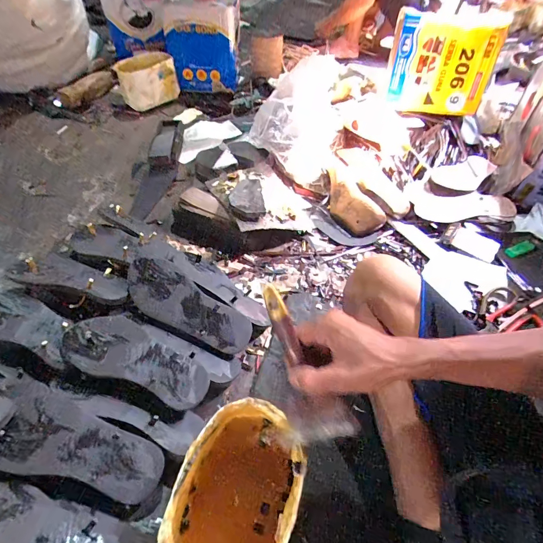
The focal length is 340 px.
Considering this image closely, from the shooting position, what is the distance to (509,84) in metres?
1.159

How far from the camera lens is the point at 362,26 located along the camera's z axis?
1.509 meters

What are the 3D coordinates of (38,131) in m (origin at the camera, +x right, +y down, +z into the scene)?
(-0.734, -0.442, 1.062)

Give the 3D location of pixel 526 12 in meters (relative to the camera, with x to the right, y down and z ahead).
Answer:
(1.044, -1.060, 1.379)

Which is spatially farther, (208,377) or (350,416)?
(208,377)

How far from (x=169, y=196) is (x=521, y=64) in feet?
4.180

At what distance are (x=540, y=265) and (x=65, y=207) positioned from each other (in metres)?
1.107

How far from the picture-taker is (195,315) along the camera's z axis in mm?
576

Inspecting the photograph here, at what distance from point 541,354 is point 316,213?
0.533m

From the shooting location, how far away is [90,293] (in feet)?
1.916

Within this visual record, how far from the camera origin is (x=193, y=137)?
3.382ft

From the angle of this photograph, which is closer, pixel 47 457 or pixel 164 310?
pixel 47 457

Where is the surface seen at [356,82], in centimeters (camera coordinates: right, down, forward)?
(24.5, -54.2, 96.8)

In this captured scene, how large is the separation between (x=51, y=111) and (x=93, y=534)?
1224mm

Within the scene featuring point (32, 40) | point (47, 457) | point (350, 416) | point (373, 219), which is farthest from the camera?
point (32, 40)

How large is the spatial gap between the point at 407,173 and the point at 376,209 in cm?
15.7

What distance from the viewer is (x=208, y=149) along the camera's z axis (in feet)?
3.285

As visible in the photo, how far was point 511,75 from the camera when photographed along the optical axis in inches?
45.98

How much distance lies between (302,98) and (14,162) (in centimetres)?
82.1

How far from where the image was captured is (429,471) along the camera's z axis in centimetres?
39.1

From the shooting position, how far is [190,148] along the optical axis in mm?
1031

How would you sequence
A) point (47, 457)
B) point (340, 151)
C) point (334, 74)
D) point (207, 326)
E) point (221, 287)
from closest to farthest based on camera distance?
point (47, 457)
point (207, 326)
point (221, 287)
point (340, 151)
point (334, 74)
